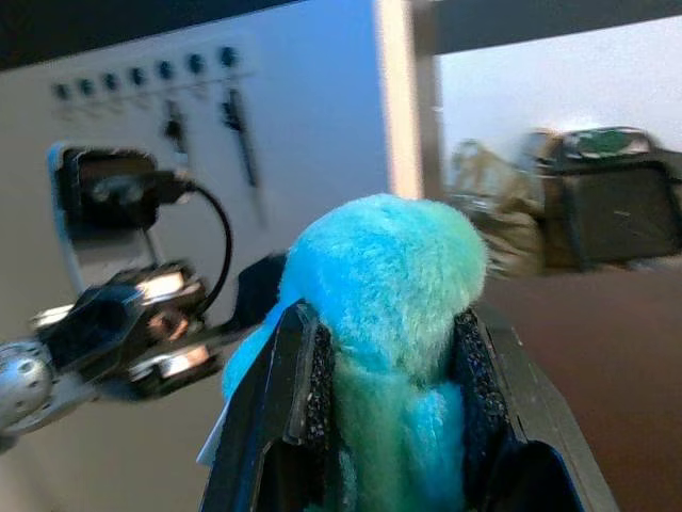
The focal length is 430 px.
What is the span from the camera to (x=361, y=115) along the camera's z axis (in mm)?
412

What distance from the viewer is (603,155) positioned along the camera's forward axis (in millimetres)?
1014

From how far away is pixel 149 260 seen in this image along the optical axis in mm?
236

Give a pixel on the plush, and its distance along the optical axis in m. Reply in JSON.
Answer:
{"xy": [384, 272], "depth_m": 0.086}

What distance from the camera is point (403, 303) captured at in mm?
84

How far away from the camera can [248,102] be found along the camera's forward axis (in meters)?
0.443

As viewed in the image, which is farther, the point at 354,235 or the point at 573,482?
the point at 354,235

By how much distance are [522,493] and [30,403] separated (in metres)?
0.253

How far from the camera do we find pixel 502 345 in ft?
0.271

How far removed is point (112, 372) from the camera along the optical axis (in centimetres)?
19.0

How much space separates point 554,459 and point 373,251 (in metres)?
0.047

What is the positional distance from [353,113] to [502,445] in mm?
383

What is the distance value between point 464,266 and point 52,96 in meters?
0.616

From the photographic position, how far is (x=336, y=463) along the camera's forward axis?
0.267ft

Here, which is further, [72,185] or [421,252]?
[72,185]

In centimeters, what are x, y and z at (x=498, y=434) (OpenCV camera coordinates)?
(2.5, 2.9, 6.8)

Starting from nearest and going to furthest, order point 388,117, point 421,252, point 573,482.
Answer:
point 573,482, point 421,252, point 388,117

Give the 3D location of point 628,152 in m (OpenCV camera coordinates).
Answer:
(0.670, -0.230, 0.996)
